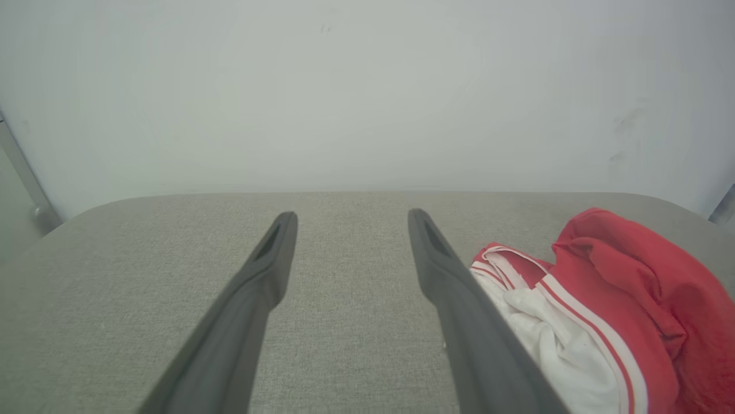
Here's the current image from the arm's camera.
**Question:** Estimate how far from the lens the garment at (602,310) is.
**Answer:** The camera is 20 centimetres from the garment at (602,310).

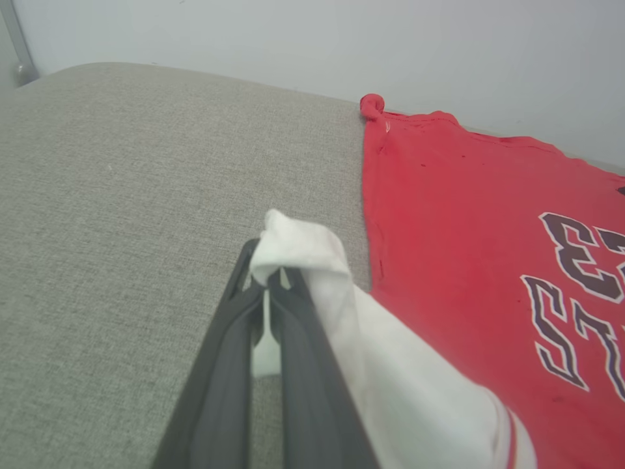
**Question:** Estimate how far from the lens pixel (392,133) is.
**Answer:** The camera is 34 centimetres from pixel (392,133).

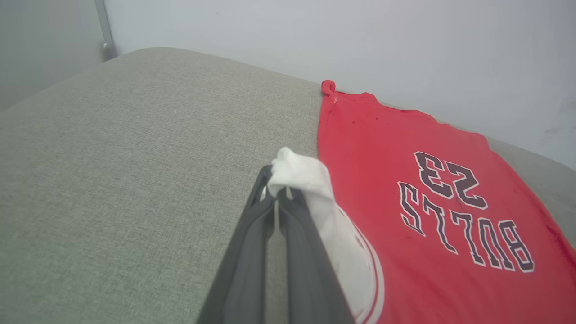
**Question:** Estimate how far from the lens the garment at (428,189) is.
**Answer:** The camera is 27 centimetres from the garment at (428,189).

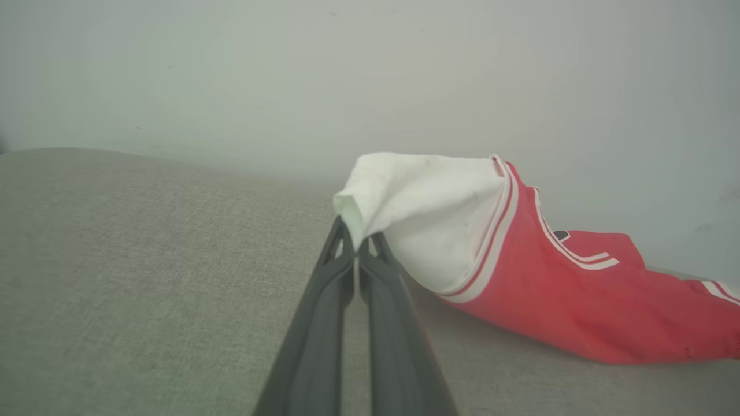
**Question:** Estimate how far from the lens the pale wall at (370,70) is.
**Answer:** The camera is 40 centimetres from the pale wall at (370,70).

